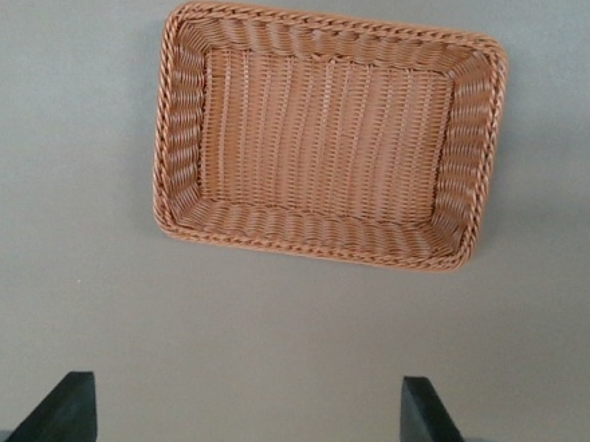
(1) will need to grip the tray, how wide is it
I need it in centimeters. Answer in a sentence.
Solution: That'd be about 34.2 cm.
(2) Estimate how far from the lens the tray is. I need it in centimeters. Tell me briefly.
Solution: 58.7 cm, roughly.
